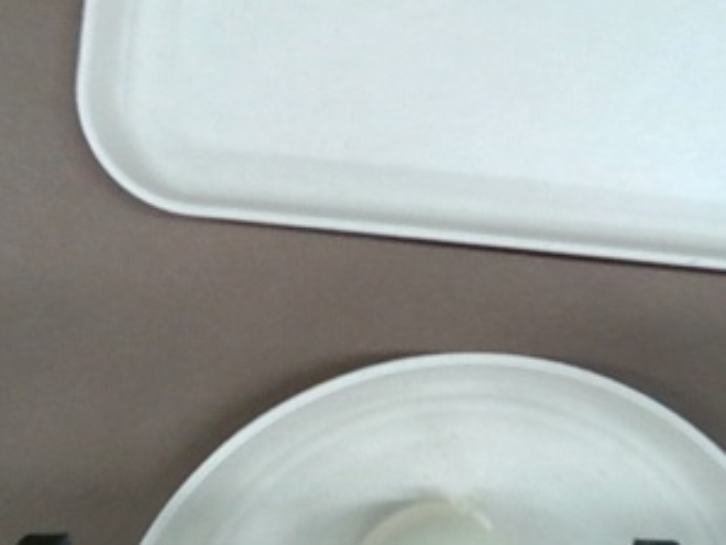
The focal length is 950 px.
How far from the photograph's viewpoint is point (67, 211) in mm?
268

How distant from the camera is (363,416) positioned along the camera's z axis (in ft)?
0.84

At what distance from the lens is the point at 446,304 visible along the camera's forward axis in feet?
0.89

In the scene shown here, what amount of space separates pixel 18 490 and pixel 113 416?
33mm

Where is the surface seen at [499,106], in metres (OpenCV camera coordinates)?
(0.039, -0.047, 0.264)

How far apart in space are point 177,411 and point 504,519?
0.317 feet

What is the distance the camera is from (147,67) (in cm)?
26.3

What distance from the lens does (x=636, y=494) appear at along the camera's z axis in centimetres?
26.0

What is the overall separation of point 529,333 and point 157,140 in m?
0.12

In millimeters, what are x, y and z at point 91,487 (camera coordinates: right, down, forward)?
(-76, 60, 272)

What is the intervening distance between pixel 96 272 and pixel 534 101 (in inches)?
5.19

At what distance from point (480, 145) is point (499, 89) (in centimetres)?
1.7

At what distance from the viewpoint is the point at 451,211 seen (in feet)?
0.87

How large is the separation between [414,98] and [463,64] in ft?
0.06

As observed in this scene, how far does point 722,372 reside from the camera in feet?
0.88

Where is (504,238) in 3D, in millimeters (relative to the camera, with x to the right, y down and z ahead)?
(40, -10, 264)

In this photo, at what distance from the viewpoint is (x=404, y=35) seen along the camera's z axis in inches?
10.37

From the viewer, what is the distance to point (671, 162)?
0.27m
